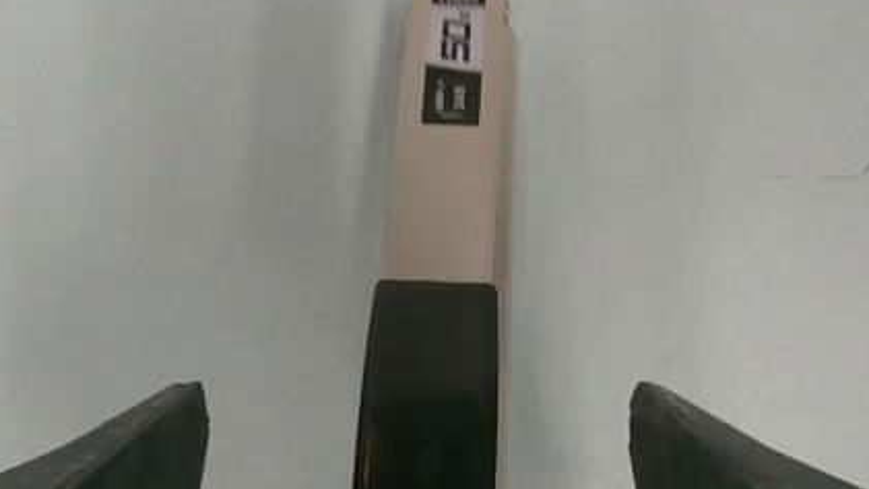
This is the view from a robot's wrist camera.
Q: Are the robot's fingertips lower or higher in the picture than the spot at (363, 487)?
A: The robot's fingertips are higher in the picture.
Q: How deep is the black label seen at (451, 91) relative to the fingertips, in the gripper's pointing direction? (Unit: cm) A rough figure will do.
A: 7 cm along the approach axis.
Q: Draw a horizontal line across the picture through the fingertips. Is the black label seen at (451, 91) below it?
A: No.
